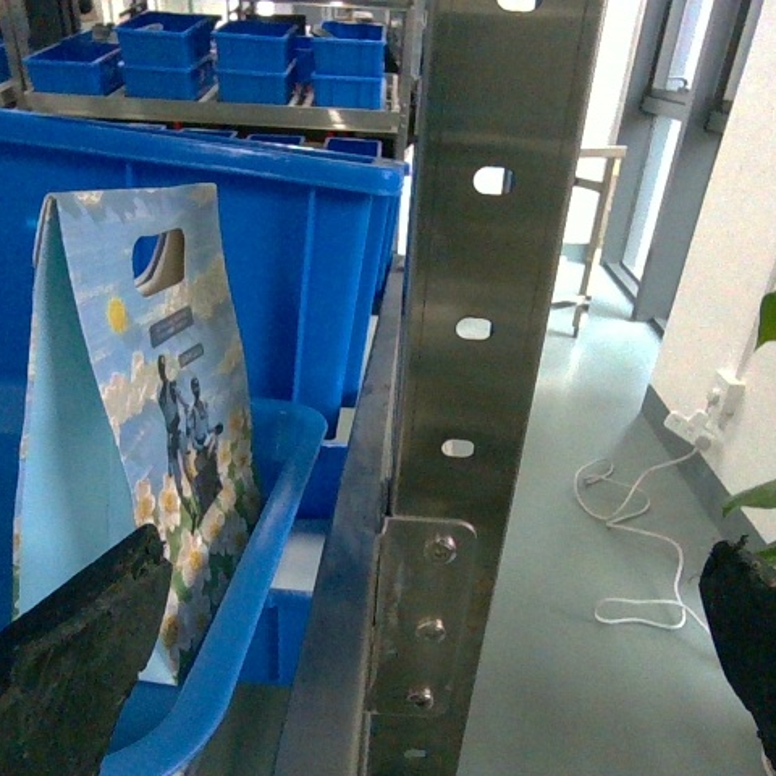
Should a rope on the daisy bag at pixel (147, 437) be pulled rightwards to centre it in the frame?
yes
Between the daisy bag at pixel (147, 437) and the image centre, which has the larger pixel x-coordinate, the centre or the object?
the centre
